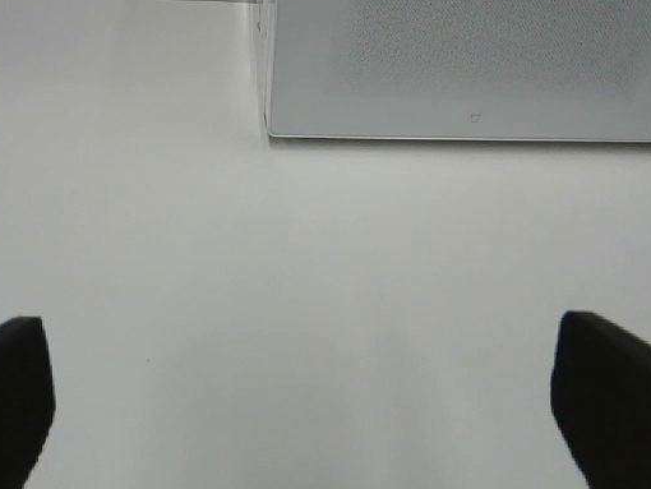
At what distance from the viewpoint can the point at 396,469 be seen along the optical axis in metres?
0.35

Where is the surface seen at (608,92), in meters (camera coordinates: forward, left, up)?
(0.472, -0.210, 0.113)

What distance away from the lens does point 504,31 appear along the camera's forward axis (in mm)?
421

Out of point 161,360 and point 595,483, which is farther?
point 161,360

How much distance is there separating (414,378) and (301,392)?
0.222 feet

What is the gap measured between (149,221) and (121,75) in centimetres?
17.7

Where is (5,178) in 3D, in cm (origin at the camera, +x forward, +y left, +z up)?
(46.2, 23.7, 4.9)

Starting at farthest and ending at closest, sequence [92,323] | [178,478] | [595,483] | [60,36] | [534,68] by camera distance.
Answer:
[60,36] → [534,68] → [92,323] → [178,478] → [595,483]

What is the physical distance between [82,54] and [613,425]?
1.860 ft

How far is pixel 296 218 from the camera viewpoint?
0.46 meters

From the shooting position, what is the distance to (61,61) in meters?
0.55

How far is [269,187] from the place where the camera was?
1.559ft

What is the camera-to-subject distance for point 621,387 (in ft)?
0.34

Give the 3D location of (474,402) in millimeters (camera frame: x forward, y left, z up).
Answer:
(378, -86, -91)

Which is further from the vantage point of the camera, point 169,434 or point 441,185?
point 441,185

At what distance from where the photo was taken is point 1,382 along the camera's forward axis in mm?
101

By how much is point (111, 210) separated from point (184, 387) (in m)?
0.15

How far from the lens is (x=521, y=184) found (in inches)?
19.44

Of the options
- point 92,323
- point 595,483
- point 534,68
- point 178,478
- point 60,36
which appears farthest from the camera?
point 60,36

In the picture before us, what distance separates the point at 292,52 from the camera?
16.39 inches

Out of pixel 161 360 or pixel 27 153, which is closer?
pixel 161 360

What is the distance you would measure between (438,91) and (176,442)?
0.29 m

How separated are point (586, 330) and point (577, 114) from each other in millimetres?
420
